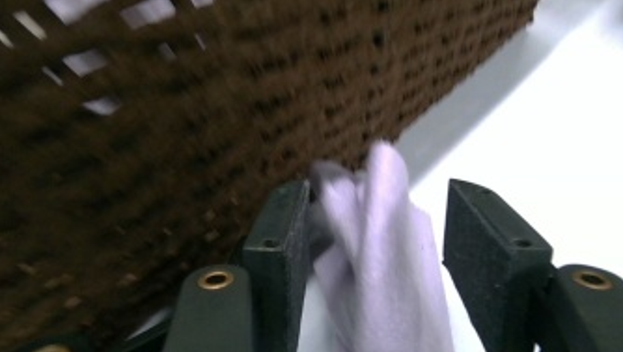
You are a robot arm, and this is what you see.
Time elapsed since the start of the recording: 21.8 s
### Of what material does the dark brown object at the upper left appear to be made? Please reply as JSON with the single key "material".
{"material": "woven wicker or a wicker-like material"}

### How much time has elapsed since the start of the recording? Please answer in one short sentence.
The time elapsed since the start of the recording is 21.8 s.

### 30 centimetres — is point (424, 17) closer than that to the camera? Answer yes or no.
Yes

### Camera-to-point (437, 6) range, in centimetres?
16

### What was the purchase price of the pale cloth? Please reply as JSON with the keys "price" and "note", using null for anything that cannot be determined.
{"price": null, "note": "The price of the cloth cannot be determined from the photo."}

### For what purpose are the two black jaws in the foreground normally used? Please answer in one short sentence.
They are normally used to grasp and hold objects.

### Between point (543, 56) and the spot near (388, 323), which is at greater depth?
point (543, 56)

